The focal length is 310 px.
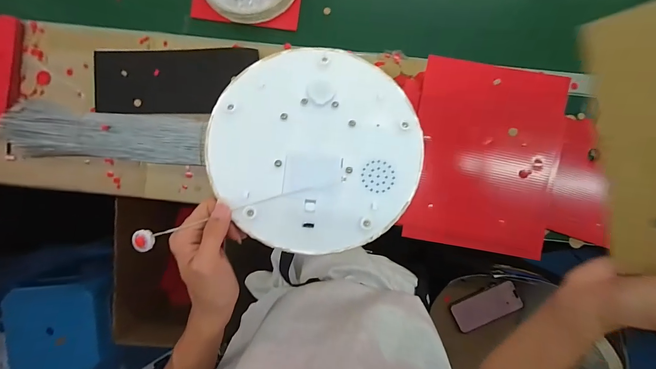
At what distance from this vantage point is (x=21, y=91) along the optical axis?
628 millimetres

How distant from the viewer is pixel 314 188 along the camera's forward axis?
30.4 centimetres

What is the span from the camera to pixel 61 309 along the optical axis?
1.014m

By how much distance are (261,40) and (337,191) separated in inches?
21.91

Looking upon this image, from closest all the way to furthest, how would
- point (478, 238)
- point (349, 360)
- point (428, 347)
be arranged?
1. point (349, 360)
2. point (428, 347)
3. point (478, 238)

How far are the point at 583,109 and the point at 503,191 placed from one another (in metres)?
0.233

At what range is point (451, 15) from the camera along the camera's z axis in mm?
683

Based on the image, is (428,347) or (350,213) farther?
(428,347)

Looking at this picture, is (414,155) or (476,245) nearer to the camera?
(414,155)

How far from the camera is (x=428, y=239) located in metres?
0.584

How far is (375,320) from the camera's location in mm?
334

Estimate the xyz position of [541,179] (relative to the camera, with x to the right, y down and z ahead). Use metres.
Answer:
(0.335, -0.008, 0.493)

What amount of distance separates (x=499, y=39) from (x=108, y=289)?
4.124ft

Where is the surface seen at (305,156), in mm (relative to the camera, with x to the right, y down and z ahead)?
(-22, -27, 310)

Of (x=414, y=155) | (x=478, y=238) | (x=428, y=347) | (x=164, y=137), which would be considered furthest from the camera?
(x=164, y=137)

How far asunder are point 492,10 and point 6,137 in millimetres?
1032

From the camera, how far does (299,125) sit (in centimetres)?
31.7

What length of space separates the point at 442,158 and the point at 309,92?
0.365 m

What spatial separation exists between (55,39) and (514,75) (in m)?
0.867

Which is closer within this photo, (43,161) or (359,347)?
(359,347)

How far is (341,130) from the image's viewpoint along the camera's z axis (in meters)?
0.318

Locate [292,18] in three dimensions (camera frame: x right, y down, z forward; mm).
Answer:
(-74, -340, 644)

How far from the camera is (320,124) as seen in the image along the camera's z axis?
1.046ft
